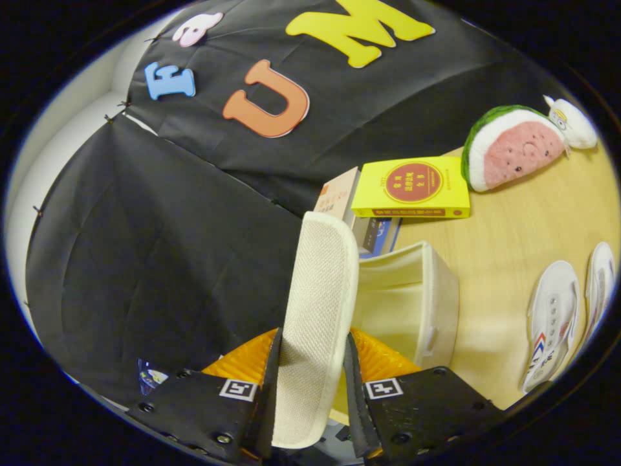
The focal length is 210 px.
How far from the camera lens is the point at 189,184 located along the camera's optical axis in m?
0.874

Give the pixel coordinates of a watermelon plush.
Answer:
(511,149)

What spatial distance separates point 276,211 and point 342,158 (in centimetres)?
46.2

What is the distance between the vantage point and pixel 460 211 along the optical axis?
34.4cm

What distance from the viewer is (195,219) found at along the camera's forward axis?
0.883m

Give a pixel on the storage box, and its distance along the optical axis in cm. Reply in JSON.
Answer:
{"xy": [414, 298], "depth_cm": 34.5}

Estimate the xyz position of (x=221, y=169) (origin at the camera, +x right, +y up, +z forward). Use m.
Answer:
(-0.451, 0.366, 0.944)

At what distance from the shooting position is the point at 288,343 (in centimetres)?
11.8

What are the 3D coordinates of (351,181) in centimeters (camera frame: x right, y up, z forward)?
(12.1, 17.6, 59.7)

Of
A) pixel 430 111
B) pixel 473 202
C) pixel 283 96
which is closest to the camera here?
pixel 473 202

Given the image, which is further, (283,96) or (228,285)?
(228,285)

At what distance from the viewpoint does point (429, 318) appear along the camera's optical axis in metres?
0.172

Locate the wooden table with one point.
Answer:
[517, 233]

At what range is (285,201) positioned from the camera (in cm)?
103.3

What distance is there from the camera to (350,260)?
135 millimetres

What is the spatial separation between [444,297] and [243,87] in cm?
90.3

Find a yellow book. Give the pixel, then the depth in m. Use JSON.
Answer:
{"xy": [414, 188], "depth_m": 0.417}

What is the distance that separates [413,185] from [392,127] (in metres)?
0.313

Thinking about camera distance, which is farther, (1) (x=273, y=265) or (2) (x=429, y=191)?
(1) (x=273, y=265)

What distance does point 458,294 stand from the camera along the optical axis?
0.274m

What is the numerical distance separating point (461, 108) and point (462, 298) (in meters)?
0.621
